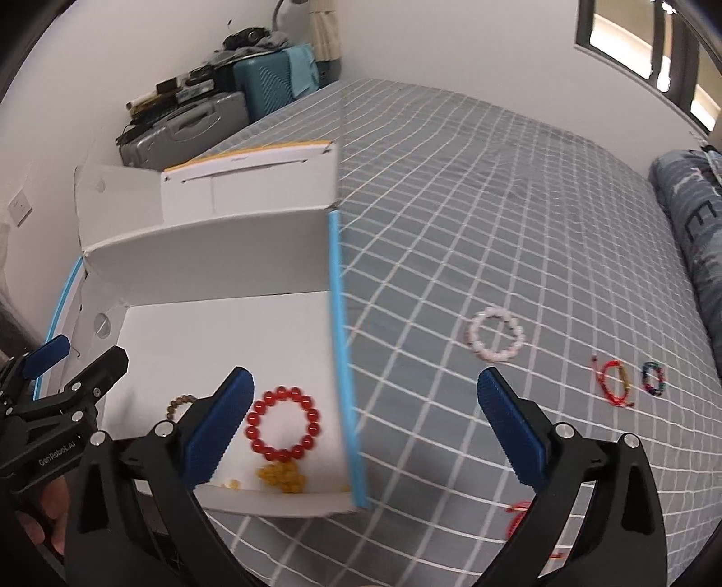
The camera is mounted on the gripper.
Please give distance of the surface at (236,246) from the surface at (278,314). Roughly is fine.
0.09 meters
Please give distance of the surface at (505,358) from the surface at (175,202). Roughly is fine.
0.58 meters
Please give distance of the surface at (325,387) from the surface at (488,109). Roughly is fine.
1.05 meters
